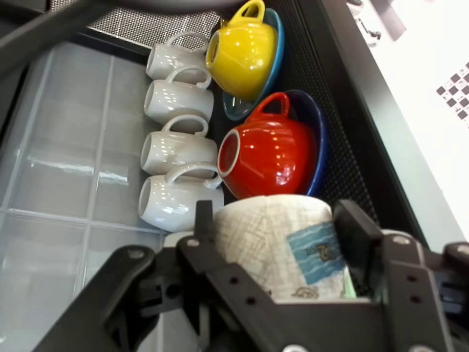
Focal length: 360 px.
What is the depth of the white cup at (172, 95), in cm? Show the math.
True size ≈ 11.4 cm
Opposite edges: (145, 97), (212, 93)
Apparent size = √((212 − 145)² + (97 − 93)²) = 67 px
Depth = focal length × true size / apparent size = 360 × 11.4 / 67 = 61.3 cm
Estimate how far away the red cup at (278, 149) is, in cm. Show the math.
True size ≈ 9.0 cm
Opposite edges: (227, 187), (309, 128)
Apparent size = √((309 − 227)² + (187 − 128)²) = 101 px
Depth = focal length × true size / apparent size = 360 × 9.0 / 101 = 32.1 cm
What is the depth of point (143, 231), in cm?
52.7
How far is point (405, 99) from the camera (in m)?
0.996
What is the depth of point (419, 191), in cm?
24.0
